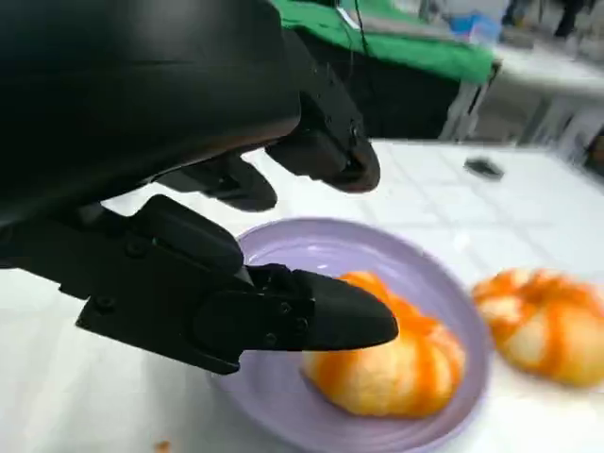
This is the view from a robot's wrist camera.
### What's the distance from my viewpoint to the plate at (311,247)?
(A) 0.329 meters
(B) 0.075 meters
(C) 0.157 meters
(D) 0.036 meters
(A) 0.329 meters

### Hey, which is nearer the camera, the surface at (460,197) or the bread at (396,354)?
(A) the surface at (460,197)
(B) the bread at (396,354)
(B) the bread at (396,354)

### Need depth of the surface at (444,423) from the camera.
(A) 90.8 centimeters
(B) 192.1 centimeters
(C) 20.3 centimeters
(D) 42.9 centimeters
(C) 20.3 centimeters

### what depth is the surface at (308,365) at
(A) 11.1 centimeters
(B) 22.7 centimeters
(B) 22.7 centimeters

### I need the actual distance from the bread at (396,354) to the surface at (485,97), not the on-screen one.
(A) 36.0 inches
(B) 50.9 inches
(A) 36.0 inches

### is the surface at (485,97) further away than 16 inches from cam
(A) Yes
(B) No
(A) Yes

